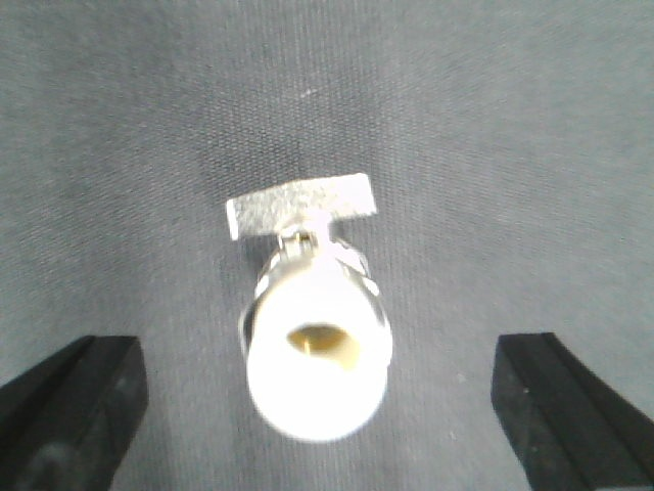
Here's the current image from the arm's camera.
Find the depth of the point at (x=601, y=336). Approx. 0.211 meters.
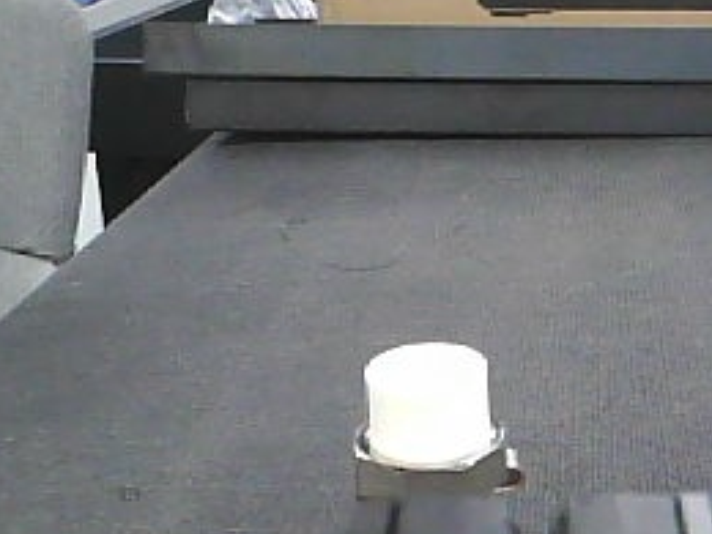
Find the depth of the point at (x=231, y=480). Approx. 0.495 meters.
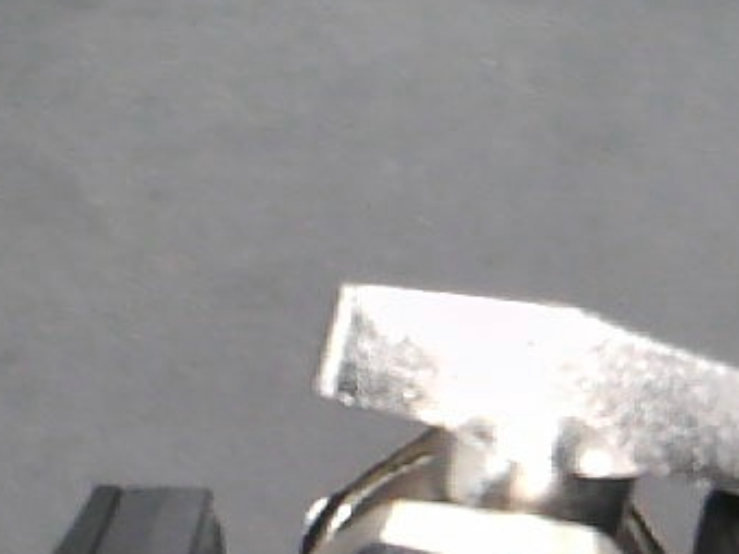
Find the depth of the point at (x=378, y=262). Approx. 0.640 meters.
